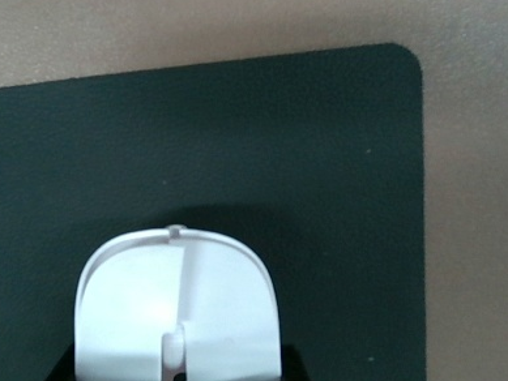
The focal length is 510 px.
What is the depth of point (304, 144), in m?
0.164
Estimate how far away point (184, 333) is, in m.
0.130
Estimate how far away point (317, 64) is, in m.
0.159
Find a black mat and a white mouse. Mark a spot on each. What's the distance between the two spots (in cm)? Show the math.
Black mat: at (186, 166), depth: about 16.5 cm
White mouse: at (178, 346), depth: about 13.0 cm
Offset in the image plane: about 4.8 cm
Depth offset = 16.5 - 13.0 = 3.5 cm
Total distance = sqrt(offset in the image plane^2 + depth offset^2) = sqrt(4.8^2 + 3.5^2) = 5.9 cm
